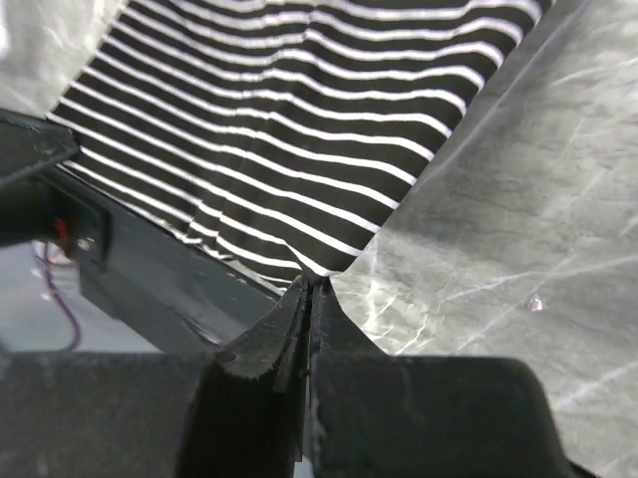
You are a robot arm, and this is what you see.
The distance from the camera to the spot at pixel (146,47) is 214 mm.
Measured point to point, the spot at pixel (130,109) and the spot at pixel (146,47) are 37 mm apart.
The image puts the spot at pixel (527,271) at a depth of 190 mm.
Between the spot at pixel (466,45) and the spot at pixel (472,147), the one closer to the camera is the spot at pixel (466,45).
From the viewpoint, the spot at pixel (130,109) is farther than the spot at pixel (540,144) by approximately 34 mm.
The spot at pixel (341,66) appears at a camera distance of 176 mm.
